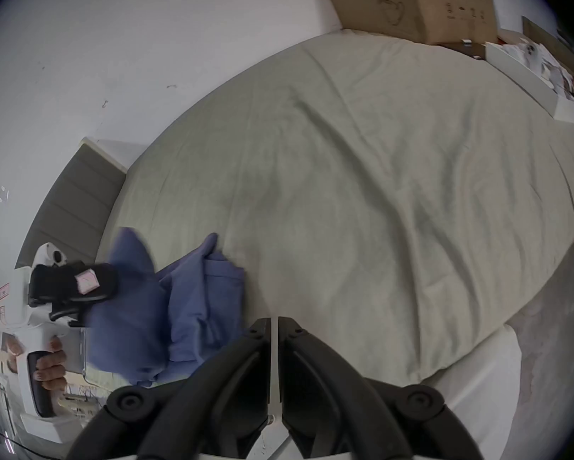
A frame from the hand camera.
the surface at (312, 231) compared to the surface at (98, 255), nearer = the surface at (312, 231)
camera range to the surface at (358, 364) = 14.4 centimeters
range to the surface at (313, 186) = 25.5 centimeters
